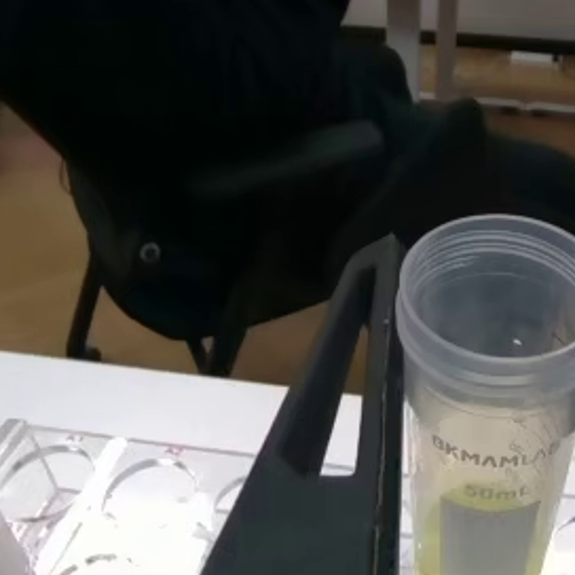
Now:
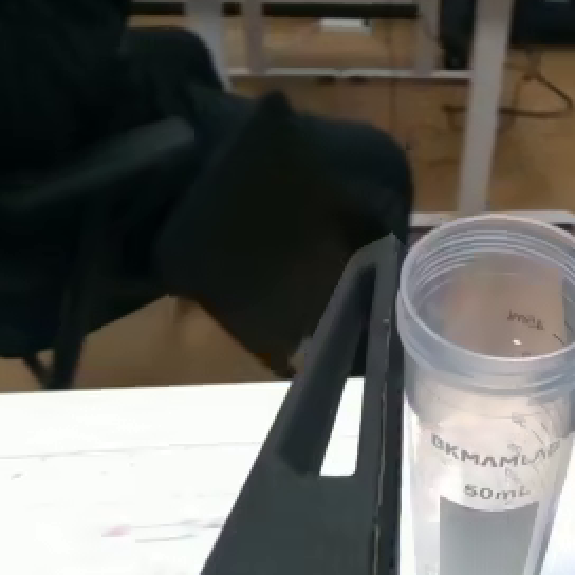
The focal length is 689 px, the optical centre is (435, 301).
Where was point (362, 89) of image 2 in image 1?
[545, 123]
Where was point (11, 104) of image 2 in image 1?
[214, 90]
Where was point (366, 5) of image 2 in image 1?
[559, 41]
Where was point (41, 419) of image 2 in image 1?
[186, 404]
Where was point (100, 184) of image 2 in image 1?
[284, 178]
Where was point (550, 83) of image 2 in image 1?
out of view
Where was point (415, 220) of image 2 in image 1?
out of view
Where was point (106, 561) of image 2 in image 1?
out of view
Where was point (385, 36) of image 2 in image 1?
out of view
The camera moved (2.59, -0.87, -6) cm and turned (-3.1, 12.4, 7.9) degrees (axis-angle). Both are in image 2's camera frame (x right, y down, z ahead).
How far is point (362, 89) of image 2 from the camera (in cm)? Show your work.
Match in image 1: (545, 123)
Lens distortion: small
Without the rotation = (545, 123) rotated by (3.1, -12.4, -7.9) degrees = (368, 81)
Parallax in y = 81 − 89 = -8 px, too small to triangulate
Estimated depth ≈ 245.3 cm
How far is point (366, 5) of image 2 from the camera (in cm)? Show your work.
Match in image 1: (559, 41)
Lens distortion: small
Without the rotation = (559, 41) rotated by (3.1, -12.4, -7.9) degrees = (370, -4)
Parallax in y = -4 − 5 = -9 px, too small to triangulate
Estimated depth ≈ 303.8 cm
